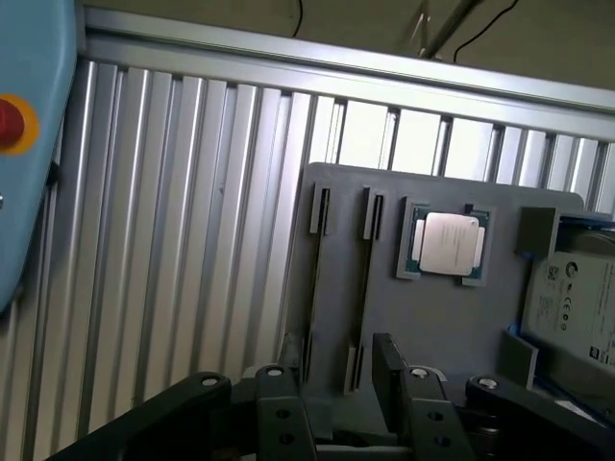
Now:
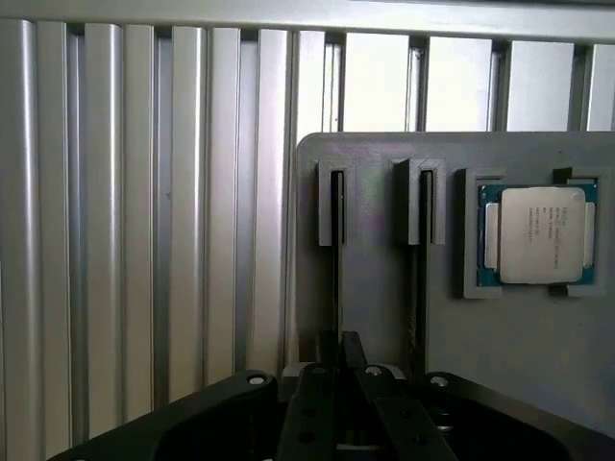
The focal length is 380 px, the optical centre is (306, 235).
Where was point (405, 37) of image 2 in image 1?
[385, 108]
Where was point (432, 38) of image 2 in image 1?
[403, 110]
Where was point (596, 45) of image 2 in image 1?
[507, 127]
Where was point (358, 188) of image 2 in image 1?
[341, 200]
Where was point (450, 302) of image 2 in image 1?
[388, 278]
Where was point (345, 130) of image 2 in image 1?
[339, 161]
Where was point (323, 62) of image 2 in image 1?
[331, 117]
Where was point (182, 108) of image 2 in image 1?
[237, 135]
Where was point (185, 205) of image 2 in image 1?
[232, 196]
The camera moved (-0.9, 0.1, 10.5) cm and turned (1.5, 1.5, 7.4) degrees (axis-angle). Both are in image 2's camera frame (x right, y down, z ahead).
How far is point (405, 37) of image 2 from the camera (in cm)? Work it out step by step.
Match in image 1: (385, 108)
Lens distortion: small
Corrected for the turn = (385, 108) rotated by (-1.5, -1.5, -7.4) degrees = (358, 111)
Shift in y = 111 − 37 = 74 px
Pixels from centre = 111 − 235 = -124 px
Depth = (focal length × move down − pixels from centre × move ahead) ÷ shift = (380 × 0.1 − (-124) × 10.5) ÷ 74 = (38 − (-1302)) ÷ 74 = 1340 ÷ 74 = 18.1 cm
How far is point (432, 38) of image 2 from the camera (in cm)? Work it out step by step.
Match in image 1: (403, 110)
Lens distortion: small
Corrected for the turn = (403, 110) rotated by (-1.5, -1.5, -7.4) degrees = (376, 111)
Shift in y = 111 − 38 = 73 px
Pixels from centre = 111 − 235 = -124 px
Depth = (focal length × move down − pixels from centre × move ahead) ÷ shift = (380 × 0.1 − (-124) × 10.5) ÷ 73 = (38 − (-1302)) ÷ 73 = 1340 ÷ 73 = 18.4 cm
